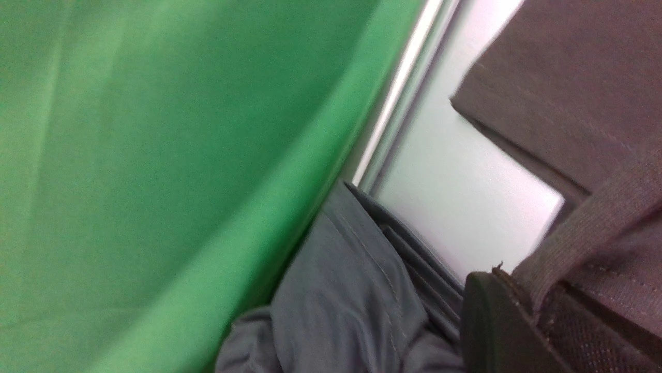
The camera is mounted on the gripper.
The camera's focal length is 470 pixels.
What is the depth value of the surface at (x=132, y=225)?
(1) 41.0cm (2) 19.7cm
2
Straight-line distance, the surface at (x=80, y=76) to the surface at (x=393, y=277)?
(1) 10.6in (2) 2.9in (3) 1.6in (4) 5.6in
4
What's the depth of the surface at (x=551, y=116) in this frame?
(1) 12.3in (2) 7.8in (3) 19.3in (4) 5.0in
2
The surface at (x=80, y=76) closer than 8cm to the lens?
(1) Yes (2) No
2
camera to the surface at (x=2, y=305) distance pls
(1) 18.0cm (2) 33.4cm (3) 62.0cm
1
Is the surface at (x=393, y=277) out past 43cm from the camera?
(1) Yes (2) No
2
